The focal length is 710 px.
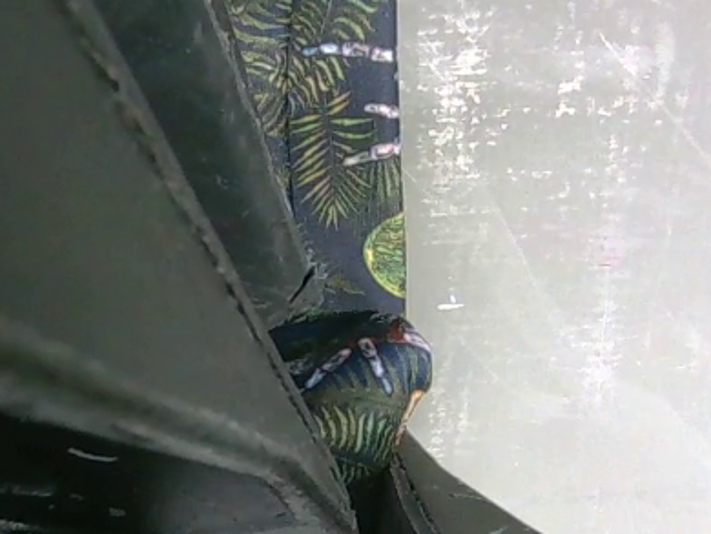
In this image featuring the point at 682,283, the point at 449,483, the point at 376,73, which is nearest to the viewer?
the point at 449,483

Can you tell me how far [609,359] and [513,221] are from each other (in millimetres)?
37

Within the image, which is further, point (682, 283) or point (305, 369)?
point (682, 283)

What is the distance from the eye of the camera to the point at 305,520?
0.263ft

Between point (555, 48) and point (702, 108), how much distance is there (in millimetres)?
30

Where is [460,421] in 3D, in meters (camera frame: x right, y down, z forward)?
(0.022, 0.033, 0.153)

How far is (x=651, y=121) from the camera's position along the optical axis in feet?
0.446

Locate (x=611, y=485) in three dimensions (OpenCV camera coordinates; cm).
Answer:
(5.7, 4.9, 16.1)

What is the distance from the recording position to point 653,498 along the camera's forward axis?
0.163 m

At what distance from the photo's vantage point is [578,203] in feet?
0.458

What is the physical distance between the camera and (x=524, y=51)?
13.0 centimetres

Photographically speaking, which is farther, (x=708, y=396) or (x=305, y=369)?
(x=708, y=396)

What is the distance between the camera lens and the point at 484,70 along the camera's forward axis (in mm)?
131

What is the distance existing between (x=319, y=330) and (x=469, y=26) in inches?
2.32

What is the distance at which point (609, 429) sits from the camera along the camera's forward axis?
15.6 cm

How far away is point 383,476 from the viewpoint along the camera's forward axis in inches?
4.30

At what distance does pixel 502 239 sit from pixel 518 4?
0.135 ft

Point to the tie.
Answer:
(354, 389)
